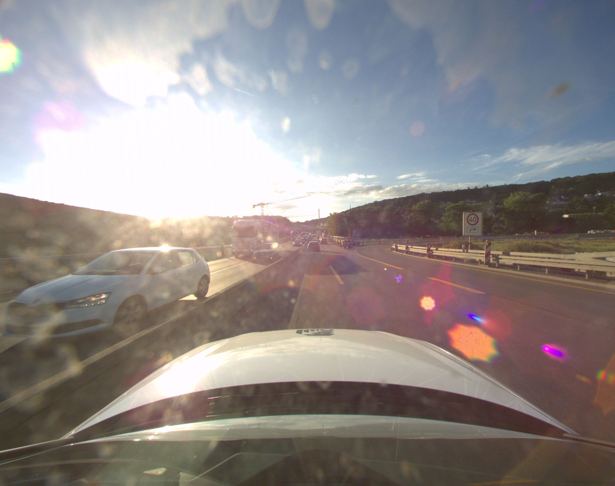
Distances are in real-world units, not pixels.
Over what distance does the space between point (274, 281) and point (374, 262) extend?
31.8 feet

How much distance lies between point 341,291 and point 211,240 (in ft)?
124

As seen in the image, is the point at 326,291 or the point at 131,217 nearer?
the point at 326,291

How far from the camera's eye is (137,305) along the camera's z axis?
438 cm

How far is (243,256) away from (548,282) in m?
22.7

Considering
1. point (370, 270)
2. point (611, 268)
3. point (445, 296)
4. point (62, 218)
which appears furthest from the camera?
point (62, 218)

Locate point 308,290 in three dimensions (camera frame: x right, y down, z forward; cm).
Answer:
(-11, 153, 739)

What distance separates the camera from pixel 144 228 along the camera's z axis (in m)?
26.6

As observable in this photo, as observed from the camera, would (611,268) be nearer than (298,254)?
Yes

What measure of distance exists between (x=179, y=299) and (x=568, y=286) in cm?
1159

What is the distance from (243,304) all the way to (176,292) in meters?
1.57

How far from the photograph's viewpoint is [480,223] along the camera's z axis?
15.1 metres

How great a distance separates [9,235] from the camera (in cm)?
1299

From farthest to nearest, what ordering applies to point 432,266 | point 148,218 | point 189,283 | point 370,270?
point 148,218
point 432,266
point 370,270
point 189,283

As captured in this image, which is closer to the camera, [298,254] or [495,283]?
[495,283]

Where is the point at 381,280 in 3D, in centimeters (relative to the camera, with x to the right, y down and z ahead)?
(273, 151, 905)

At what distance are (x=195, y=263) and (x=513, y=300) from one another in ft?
27.4

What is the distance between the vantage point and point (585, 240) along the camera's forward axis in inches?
2103

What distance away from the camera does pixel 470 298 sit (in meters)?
6.11

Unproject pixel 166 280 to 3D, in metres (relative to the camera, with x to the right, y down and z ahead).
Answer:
(-3.17, 0.84, 5.01)

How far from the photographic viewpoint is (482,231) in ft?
49.6

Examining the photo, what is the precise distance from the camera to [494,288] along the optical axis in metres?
7.16

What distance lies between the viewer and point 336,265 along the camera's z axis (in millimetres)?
14840
